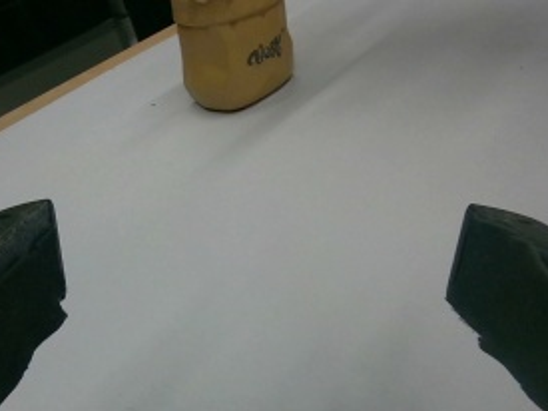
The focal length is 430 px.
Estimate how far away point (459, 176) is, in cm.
20.9
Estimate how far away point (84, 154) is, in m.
0.319
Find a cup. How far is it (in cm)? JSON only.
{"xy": [236, 54], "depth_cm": 28.4}
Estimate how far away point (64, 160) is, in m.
0.319
